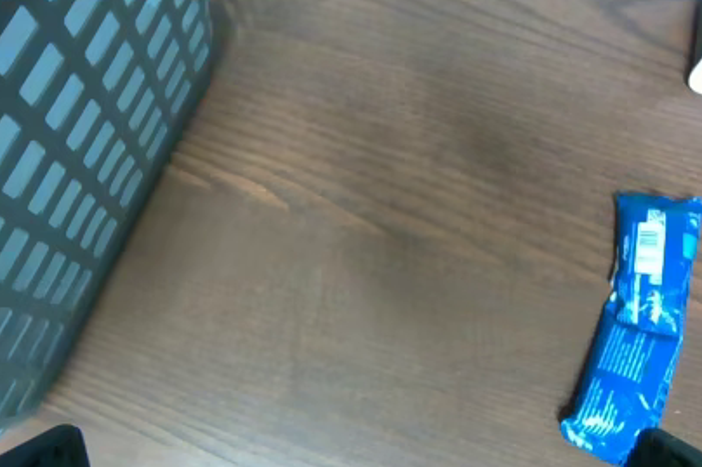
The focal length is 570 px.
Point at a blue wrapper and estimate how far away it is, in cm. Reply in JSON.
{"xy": [640, 334], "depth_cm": 37.5}
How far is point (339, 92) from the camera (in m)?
0.447
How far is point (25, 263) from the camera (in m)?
0.278
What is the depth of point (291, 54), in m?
0.456
